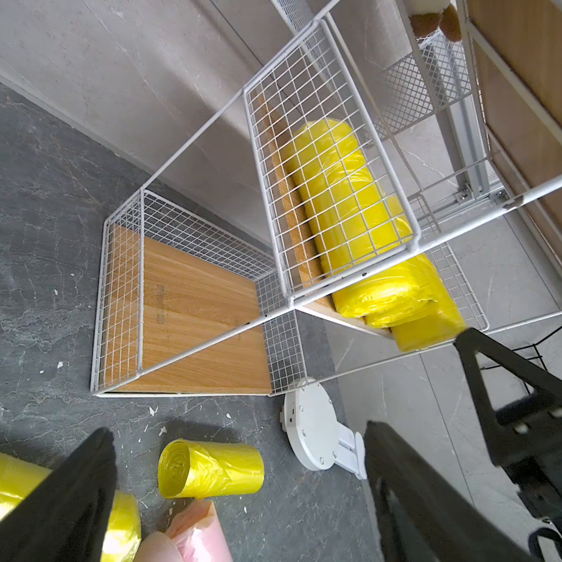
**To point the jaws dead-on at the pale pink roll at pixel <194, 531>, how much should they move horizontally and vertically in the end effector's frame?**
left 1.8 inches, down 10.2 inches

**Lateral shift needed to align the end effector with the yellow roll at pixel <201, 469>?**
left 1.6 inches

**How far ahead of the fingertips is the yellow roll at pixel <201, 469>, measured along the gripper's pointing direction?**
around 5.4 inches

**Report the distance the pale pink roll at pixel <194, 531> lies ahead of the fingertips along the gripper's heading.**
around 3.9 inches

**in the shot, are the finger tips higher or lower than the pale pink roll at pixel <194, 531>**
higher

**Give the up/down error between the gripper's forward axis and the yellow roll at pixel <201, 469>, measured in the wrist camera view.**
down 8.9 inches

